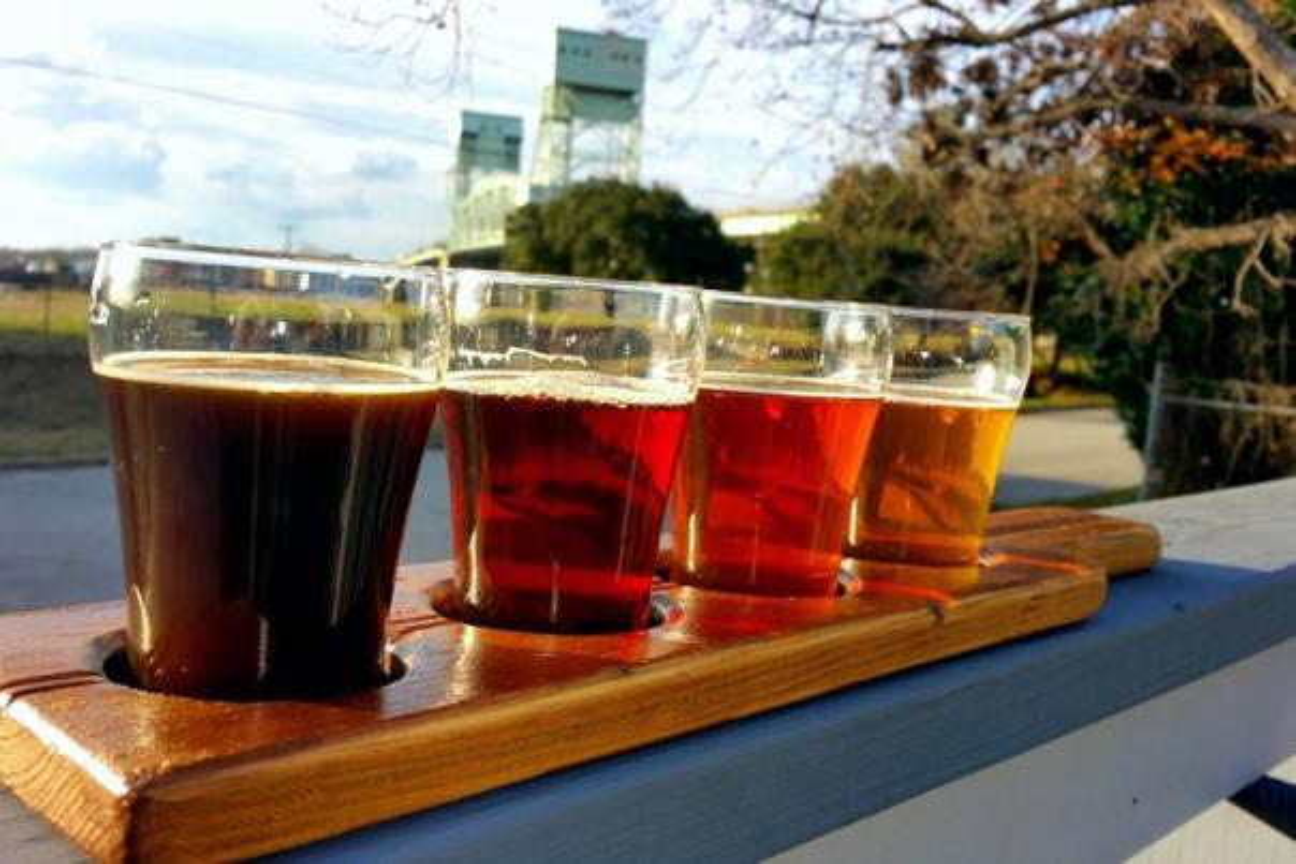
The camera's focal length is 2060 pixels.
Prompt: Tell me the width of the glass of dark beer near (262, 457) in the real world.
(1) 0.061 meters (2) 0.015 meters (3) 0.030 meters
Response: 1

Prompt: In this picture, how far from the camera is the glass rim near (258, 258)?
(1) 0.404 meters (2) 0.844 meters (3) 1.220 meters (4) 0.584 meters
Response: 1

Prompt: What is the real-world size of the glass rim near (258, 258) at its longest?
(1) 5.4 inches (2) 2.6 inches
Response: 2

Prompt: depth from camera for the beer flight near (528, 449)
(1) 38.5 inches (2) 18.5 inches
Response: 2

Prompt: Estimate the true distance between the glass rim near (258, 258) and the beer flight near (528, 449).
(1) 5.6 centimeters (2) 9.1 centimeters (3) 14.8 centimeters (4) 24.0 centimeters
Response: 2

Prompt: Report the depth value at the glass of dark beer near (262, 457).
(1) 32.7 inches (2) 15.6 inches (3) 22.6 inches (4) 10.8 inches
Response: 2

